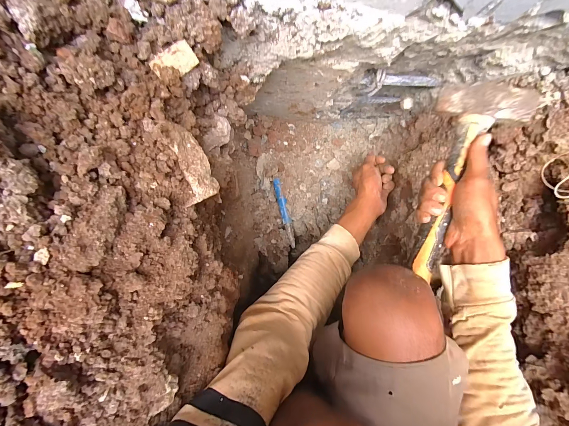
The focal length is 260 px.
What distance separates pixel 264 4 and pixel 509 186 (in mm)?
433

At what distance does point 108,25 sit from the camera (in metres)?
0.19

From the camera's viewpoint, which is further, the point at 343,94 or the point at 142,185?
the point at 343,94

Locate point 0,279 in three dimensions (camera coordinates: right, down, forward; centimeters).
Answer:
(-15.6, 3.7, 14.1)

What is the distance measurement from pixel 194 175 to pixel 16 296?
136 mm

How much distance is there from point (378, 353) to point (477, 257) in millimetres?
171

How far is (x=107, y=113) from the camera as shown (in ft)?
0.65

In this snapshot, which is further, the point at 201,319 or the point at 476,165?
the point at 476,165

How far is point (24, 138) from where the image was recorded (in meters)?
0.17

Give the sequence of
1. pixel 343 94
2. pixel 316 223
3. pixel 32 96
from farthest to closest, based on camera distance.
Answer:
pixel 316 223 > pixel 343 94 > pixel 32 96

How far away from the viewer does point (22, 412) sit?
0.489 ft

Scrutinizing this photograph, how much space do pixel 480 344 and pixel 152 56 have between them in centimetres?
44.3

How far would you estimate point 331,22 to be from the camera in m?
0.25

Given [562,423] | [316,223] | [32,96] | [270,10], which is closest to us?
[32,96]

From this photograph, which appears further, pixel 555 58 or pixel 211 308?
pixel 555 58

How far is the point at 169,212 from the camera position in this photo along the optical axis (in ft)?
0.74

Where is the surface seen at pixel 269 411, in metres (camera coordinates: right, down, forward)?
(-0.014, 0.176, 0.227)

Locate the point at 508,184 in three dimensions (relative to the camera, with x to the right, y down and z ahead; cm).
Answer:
(35.2, -4.5, 40.2)

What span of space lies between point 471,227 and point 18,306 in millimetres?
408

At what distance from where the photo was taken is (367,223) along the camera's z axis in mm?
451

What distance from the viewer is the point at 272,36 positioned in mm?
267

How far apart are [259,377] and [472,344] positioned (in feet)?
0.80

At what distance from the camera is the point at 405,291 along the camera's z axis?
0.26 meters
